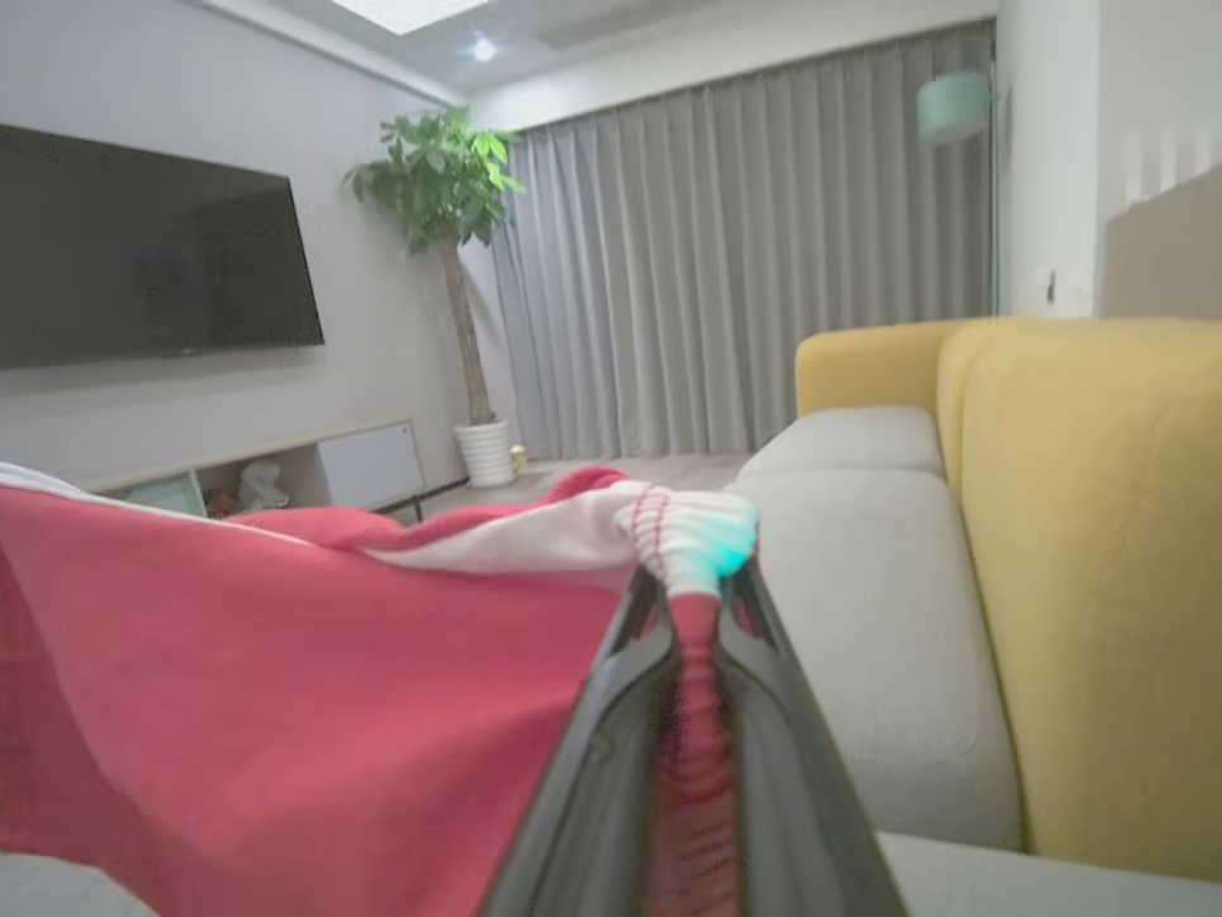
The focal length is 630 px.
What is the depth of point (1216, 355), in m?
0.425
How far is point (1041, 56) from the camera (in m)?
2.018
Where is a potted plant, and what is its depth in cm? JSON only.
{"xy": [443, 191], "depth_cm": 322.5}
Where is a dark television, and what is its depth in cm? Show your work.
Pixel: (120, 256)
Opposite edges: (108, 143), (125, 361)
Apparent span = √((125 - 108)² + (361 - 143)²) = 219 px
True span ≈ 75.1 cm
Distance from the camera = focal length × true span / apparent span = 630 × 75.1 / 219 = 216.0 cm
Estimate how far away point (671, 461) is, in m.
3.895
